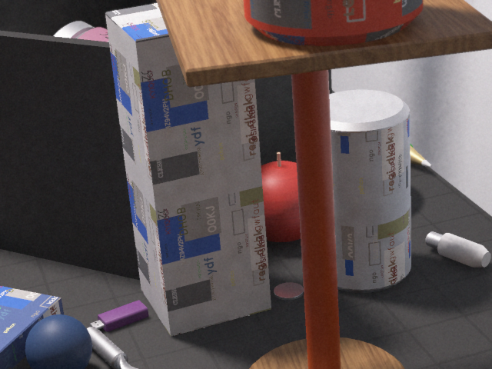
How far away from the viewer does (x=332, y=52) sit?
1.521ft

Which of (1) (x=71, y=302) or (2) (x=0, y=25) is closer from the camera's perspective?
(1) (x=71, y=302)

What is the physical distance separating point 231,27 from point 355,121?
0.198 metres

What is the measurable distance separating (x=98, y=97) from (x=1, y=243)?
169mm

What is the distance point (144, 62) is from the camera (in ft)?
2.052

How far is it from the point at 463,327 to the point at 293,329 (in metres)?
0.107

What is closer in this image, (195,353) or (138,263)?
(195,353)

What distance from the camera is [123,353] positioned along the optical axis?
2.203ft

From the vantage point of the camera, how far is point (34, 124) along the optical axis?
759 millimetres

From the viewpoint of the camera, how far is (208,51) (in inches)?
18.69

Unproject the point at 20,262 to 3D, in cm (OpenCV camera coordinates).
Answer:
(-16.5, 5.7, 80.7)

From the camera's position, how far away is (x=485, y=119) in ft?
4.648

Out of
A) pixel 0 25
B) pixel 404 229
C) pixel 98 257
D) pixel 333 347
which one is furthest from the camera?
pixel 0 25

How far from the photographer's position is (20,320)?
0.683m

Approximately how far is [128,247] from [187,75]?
0.324m

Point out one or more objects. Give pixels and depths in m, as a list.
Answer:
- coin [288,291]: 0.739 m
- plug [121,316]: 0.715 m

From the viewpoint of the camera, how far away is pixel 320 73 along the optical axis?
1.792 ft

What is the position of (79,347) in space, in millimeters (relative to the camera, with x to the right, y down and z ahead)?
(-98, 96, 651)
